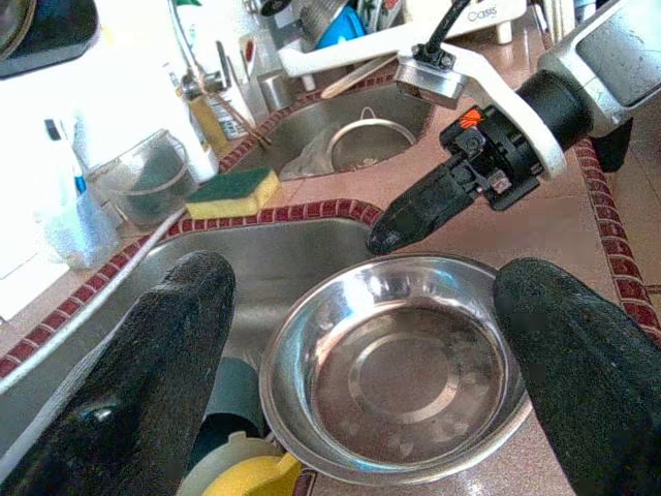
Tell me the distance from the viewpoint to the bowl located at [398, 378].
Answer: That's 23.3 cm.
Tell me the distance from the viewpoint to the surface at [145, 127].
Answer: That's 55.4 cm.
Tell me the distance from the viewpoint to the surface at [412, 216].
Answer: That's 25.8 cm.
Tell me the distance from the viewpoint to the surface at [431, 409].
Answer: That's 21.1 cm.
Tell me the distance from the viewpoint to the surface at [559, 338].
Answer: That's 7.6 cm.
